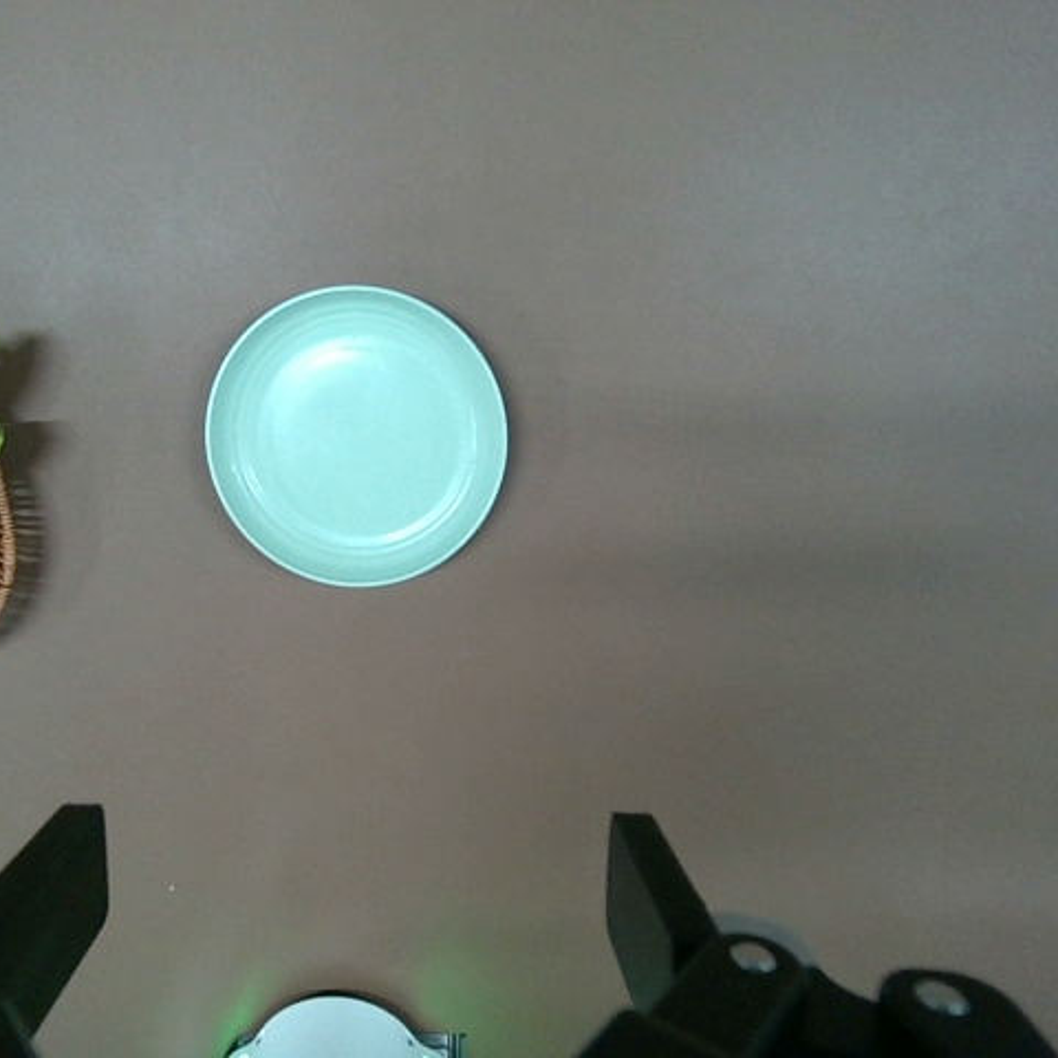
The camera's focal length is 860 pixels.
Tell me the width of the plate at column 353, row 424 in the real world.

Around 197 mm across.

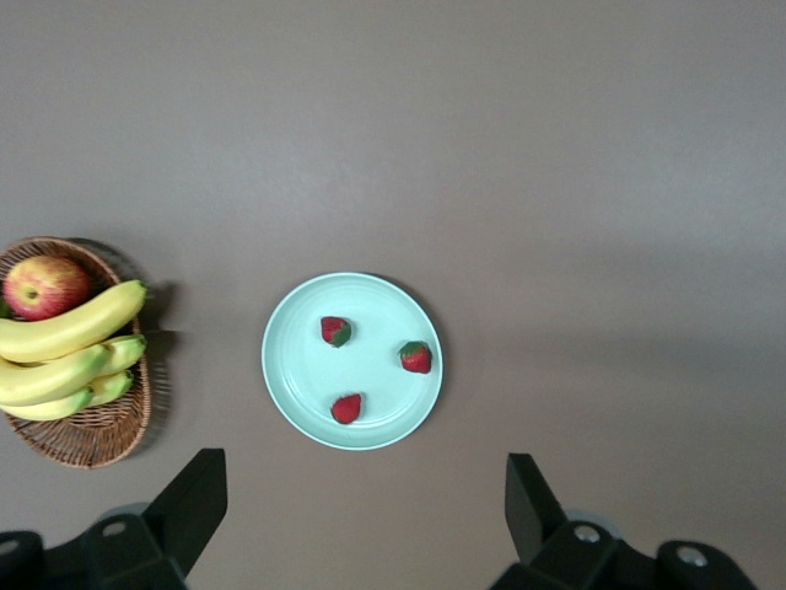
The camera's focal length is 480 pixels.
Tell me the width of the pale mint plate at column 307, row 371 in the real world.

Around 197 mm across.

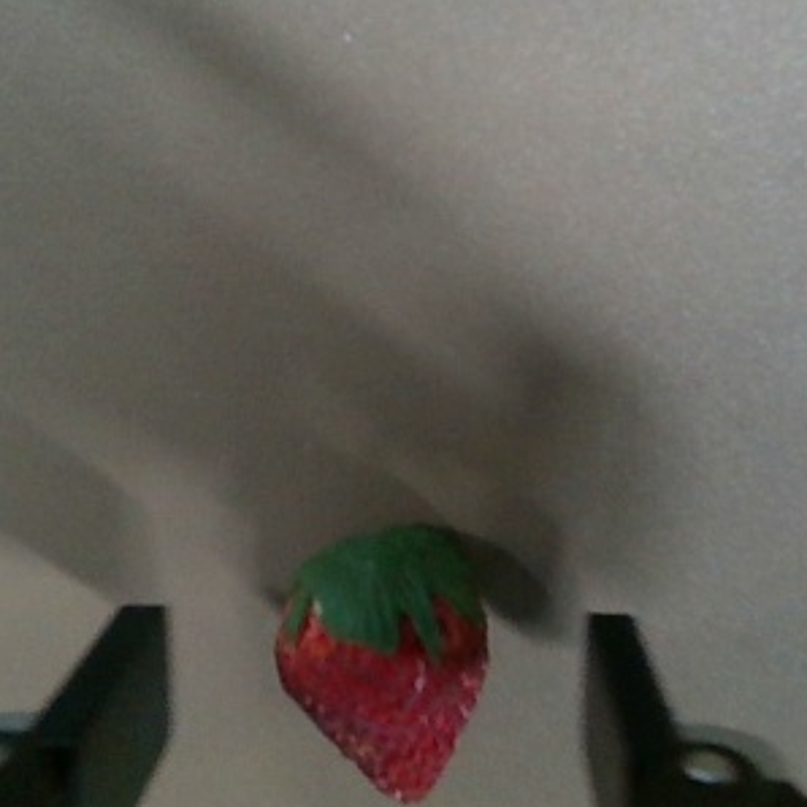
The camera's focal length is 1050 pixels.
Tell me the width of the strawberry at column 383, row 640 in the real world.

Around 31 mm across.

